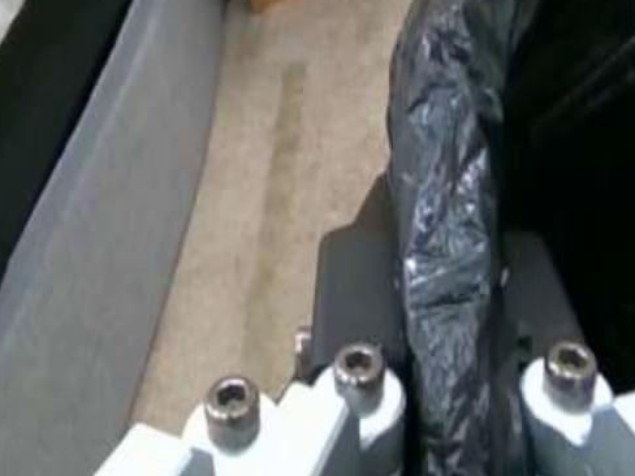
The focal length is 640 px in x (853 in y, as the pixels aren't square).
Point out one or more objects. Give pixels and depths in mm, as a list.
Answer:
- crinkly black bag (470, 182): 106 mm

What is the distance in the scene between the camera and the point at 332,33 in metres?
1.094

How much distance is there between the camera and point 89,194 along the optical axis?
733 mm

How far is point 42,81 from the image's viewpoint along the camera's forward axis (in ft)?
2.425

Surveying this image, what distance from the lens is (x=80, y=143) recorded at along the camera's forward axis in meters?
0.762

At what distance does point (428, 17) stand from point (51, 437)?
1.967ft

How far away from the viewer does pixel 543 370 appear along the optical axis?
0.311 feet

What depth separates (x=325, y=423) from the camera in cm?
8.5

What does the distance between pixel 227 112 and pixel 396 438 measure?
39.33 inches

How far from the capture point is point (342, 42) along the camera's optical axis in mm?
1062

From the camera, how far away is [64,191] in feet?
2.338

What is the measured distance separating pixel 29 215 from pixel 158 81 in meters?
0.289

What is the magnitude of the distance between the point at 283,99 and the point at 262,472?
3.177 feet

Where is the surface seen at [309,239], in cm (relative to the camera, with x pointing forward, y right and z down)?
(80.5, -0.8, 0.1)

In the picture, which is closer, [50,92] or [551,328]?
[551,328]

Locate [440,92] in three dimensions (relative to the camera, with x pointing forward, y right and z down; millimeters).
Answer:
(113, 22, -20)

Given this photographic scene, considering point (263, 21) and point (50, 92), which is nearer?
point (50, 92)

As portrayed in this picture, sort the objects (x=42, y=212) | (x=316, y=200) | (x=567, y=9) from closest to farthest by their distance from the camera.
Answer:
(x=567, y=9)
(x=42, y=212)
(x=316, y=200)
